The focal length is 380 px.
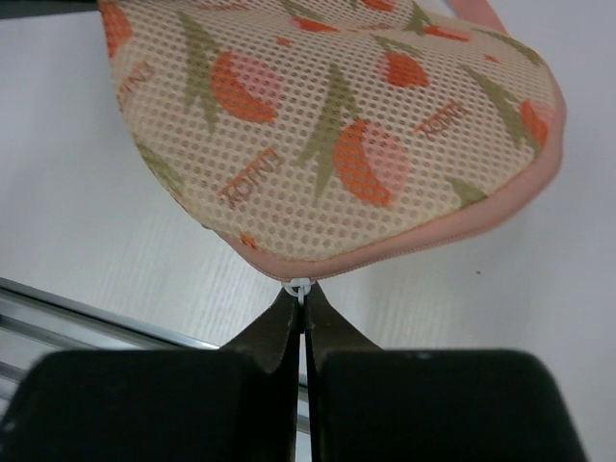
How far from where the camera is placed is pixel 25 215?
274 millimetres

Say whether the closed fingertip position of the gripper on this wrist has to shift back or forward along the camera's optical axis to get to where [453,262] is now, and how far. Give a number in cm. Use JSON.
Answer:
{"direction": "forward", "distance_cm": 8.9}

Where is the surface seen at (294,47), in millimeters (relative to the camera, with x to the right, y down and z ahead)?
(-4, -65, 131)

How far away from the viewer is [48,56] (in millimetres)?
291

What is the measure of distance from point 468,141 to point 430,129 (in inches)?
0.52

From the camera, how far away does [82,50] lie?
0.288 meters

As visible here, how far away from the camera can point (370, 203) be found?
118 mm

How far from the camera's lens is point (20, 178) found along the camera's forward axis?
0.913 ft

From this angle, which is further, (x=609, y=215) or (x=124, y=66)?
(x=609, y=215)

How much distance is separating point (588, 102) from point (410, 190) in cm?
20.7

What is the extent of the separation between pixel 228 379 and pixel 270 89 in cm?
10.9

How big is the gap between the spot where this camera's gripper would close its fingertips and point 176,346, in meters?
0.144

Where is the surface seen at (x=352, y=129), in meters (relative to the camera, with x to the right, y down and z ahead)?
(0.015, -0.034, 0.123)

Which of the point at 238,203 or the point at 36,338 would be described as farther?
the point at 36,338

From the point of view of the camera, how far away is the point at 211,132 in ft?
0.393

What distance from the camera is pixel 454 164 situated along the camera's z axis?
0.122 meters

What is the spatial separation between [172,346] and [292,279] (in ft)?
0.536

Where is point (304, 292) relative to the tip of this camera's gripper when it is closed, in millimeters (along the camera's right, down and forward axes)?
(1, -1, -23)

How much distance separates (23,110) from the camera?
28.6 cm

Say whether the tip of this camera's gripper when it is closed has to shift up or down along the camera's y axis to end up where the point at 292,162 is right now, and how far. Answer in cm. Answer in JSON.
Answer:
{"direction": "up", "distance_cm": 4.3}

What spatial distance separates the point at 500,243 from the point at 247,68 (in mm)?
191

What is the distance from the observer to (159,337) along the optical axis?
25.2 centimetres

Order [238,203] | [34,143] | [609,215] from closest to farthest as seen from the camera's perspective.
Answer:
1. [238,203]
2. [609,215]
3. [34,143]

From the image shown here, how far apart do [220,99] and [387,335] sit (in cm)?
17.6

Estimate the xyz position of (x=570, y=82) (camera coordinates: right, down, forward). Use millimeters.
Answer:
(174, -99, 245)

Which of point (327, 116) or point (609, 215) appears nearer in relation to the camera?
point (327, 116)

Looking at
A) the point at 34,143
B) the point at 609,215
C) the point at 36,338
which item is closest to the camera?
the point at 609,215
